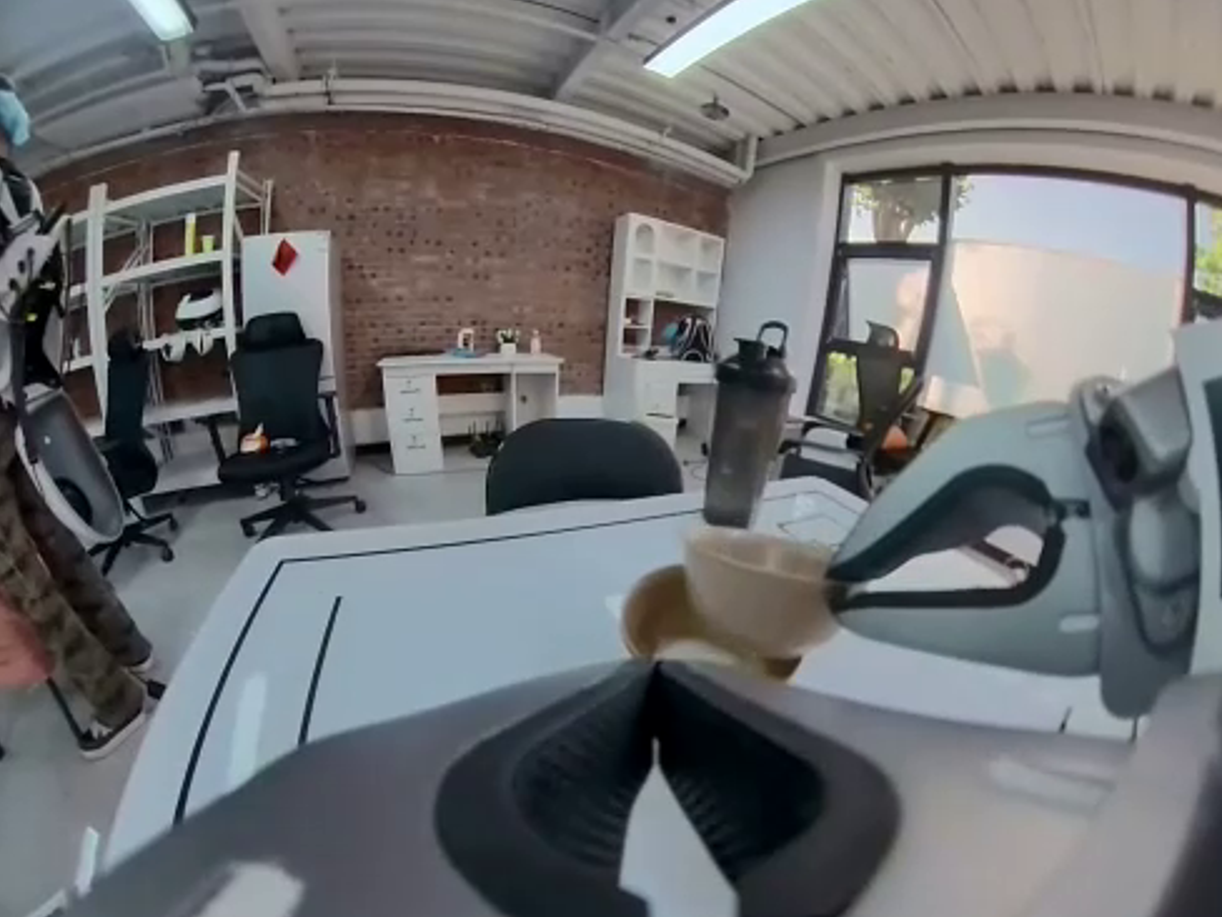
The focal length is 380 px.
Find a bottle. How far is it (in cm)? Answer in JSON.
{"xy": [754, 382], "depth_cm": 37.8}
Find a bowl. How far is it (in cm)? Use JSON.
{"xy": [762, 592], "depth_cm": 16.5}
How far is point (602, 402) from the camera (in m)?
3.43
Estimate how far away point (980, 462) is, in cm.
11.2
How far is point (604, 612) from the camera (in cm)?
30.5
